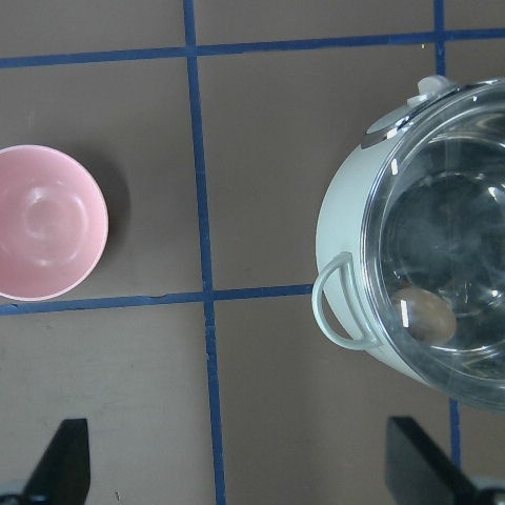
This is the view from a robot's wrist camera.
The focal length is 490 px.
[request] the tan egg less than 10 centimeters from the end effector fingertips
Yes or no?
[reply] no
